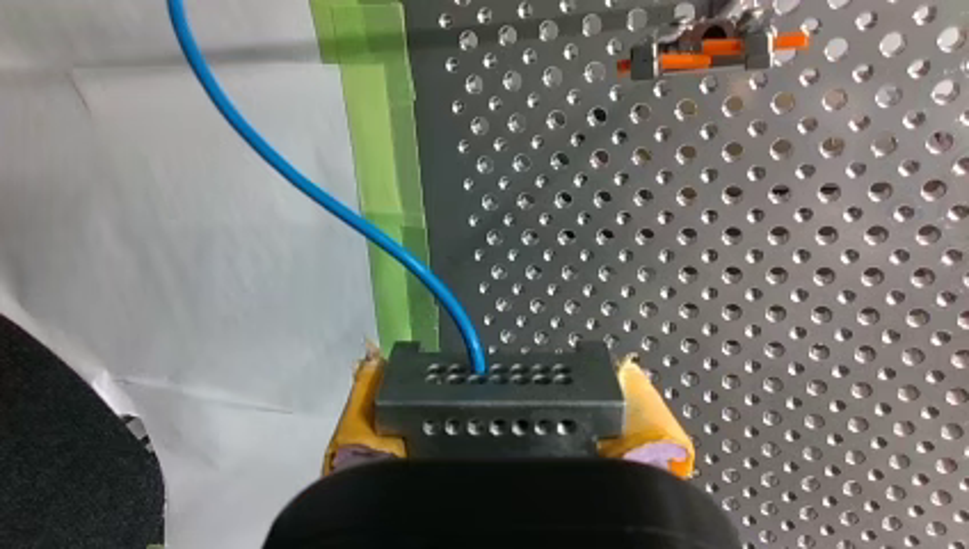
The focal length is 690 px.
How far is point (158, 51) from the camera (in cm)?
40.1
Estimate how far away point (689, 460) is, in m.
0.117
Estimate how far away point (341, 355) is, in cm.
45.2
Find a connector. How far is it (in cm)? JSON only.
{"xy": [503, 376], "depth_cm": 12.0}
